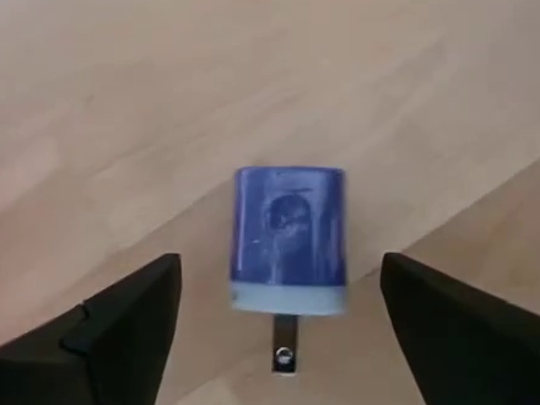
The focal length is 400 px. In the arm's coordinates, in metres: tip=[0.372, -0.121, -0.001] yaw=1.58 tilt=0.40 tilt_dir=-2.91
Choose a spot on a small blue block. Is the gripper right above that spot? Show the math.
Small blue block: at (289, 241)
Going straight down, the gripper lands at: (288, 269)
Error right in the picture: about 0.000 m
Error up in the picture: about 0.009 m
Picture right, in the arm's axes = (cos(yaw), sin(yaw)) = (cos(1.58), sin(1.58)) = (-0.009, 1.000)
Picture up, in the arm's axes = (-sin(yaw), cos(yaw)) = (-1.000, -0.009)
Move = error right * picture right + error up * picture up = 0.000 * (-0.009, 1.000) + 0.009 * (-1.000, -0.009) = (-0.009, 0.000) m
New position = tip + move = (0.372, -0.121) + (-0.009, 0.000) = (0.363, -0.121) m
Length of the move = sqrt((-0.009)^2 + 0.000^2) = 0.009 m
Lined up (within 0.02 m)? 0.009 < 0.02, so yes
